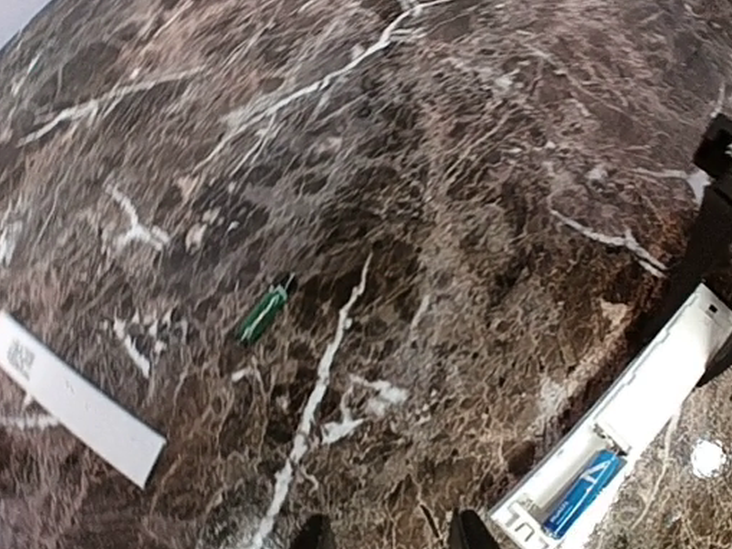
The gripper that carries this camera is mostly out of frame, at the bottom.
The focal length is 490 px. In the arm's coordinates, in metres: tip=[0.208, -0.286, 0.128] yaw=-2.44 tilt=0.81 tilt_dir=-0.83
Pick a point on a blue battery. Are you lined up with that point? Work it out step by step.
Blue battery: at (606, 463)
Going straight down, the gripper lands at: (403, 497)
Error right in the picture ≈ 0.084 m
Error up in the picture ≈ 0.010 m
Picture right, in the arm's axes = (cos(yaw), sin(yaw)) = (cos(-2.44), sin(-2.44)) = (-0.764, -0.645)
Picture up, in the arm's axes = (-sin(yaw), cos(yaw)) = (0.645, -0.764)
Move = error right * picture right + error up * picture up = 0.084 * (-0.764, -0.645) + 0.010 * (0.645, -0.764) = (-0.058, -0.062) m
New position = tip + move = (0.208, -0.286) + (-0.058, -0.062) = (0.150, -0.348) m
Distance to move = sqrt((-0.058)^2 + (-0.062)^2) = 0.085 m
Lined up (within 0.02 m)? 0.085 >= 0.02, so no
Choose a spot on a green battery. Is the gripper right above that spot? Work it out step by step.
Green battery: at (258, 321)
Going straight down, the gripper lands at: (403, 497)
Error right in the picture ≈ -0.067 m
Error up in the picture ≈ 0.082 m
Picture right, in the arm's axes = (cos(yaw), sin(yaw)) = (cos(-2.44), sin(-2.44)) = (-0.764, -0.645)
Picture up, in the arm's axes = (-sin(yaw), cos(yaw)) = (0.645, -0.764)
Move = error right * picture right + error up * picture up = -0.067 * (-0.764, -0.645) + 0.082 * (0.645, -0.764) = (0.104, -0.019) m
New position = tip + move = (0.208, -0.286) + (0.104, -0.019) = (0.312, -0.305) m
Distance to move = sqrt(0.104^2 + (-0.019)^2) = 0.106 m
Lined up (within 0.02 m)? 0.106 >= 0.02, so no
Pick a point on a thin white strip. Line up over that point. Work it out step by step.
Thin white strip: at (104, 427)
Going straight down, the gripper lands at: (403, 497)
Error right in the picture ≈ -0.154 m
Error up in the picture ≈ 0.025 m
Picture right, in the arm's axes = (cos(yaw), sin(yaw)) = (cos(-2.44), sin(-2.44)) = (-0.764, -0.645)
Picture up, in the arm's axes = (-sin(yaw), cos(yaw)) = (0.645, -0.764)
Move = error right * picture right + error up * picture up = -0.154 * (-0.764, -0.645) + 0.025 * (0.645, -0.764) = (0.134, 0.080) m
New position = tip + move = (0.208, -0.286) + (0.134, 0.080) = (0.342, -0.206) m
Distance to move = sqrt(0.134^2 + 0.080^2) = 0.156 m
Lined up to begin with (within 0.02 m)? 0.156 >= 0.02, so no
